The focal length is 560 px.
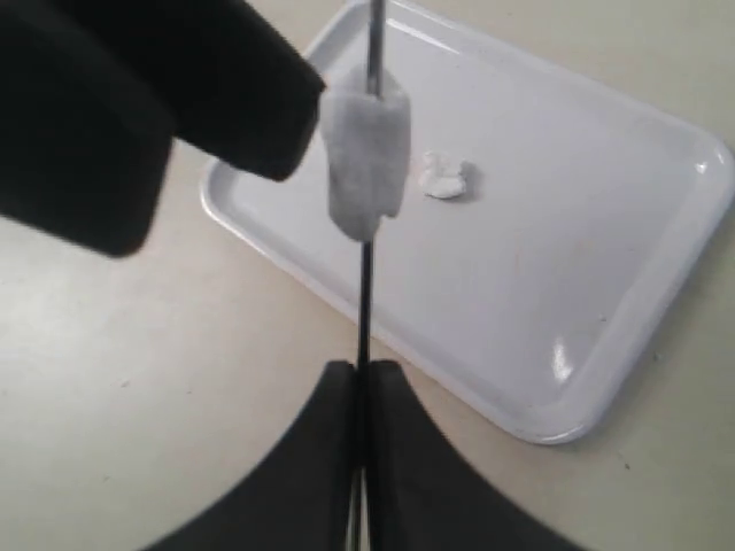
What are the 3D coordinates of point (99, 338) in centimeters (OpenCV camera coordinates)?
(-15.7, 5.1, 33.6)

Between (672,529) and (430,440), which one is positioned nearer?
(430,440)

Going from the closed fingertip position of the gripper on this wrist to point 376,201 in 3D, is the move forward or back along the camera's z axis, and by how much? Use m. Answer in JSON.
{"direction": "back", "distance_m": 0.020}

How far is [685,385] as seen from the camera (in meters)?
0.267

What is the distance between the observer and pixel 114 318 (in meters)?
0.339

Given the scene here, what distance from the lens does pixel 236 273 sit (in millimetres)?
335

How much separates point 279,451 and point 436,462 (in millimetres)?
22

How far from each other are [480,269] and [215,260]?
0.156m

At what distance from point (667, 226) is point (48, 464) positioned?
35.5 cm

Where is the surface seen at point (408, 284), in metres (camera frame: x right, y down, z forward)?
(0.024, 0.018, 0.311)

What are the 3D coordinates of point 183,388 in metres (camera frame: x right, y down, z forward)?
(-0.101, 0.076, 0.314)

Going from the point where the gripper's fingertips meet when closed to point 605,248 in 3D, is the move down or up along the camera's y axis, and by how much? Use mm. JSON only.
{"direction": "up", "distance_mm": 34}

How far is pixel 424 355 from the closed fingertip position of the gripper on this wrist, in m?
0.177

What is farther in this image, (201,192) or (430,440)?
(201,192)

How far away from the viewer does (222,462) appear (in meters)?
0.295

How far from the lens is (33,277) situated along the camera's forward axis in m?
0.361

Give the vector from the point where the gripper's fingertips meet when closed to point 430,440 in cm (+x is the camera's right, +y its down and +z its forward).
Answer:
(1.0, -0.3, -3.5)

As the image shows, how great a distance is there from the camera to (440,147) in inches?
13.34

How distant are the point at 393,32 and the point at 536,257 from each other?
182 millimetres

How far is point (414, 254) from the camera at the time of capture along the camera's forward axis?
31.7 cm

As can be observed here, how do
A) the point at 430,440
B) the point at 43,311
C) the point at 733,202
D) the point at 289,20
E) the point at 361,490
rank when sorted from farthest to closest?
the point at 289,20 > the point at 43,311 > the point at 733,202 > the point at 361,490 > the point at 430,440

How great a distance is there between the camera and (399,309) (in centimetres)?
30.7

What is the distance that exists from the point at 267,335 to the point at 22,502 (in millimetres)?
158

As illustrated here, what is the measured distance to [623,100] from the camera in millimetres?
323

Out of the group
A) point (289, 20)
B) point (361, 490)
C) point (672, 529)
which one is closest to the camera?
point (361, 490)

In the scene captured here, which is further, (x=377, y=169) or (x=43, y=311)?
(x=43, y=311)

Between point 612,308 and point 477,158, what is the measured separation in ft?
0.365
